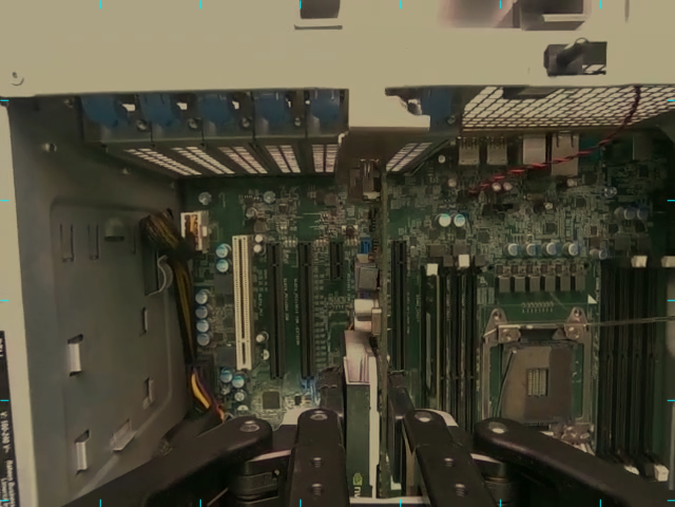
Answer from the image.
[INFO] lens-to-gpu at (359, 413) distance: 5.1 in
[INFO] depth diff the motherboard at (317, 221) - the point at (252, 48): 6.1 in
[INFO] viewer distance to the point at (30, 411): 5.3 in
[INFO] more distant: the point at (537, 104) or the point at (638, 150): The point at (638, 150)
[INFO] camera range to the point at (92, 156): 6.7 in
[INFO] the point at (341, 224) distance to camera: 10.8 in
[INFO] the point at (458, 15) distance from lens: 11.2 in
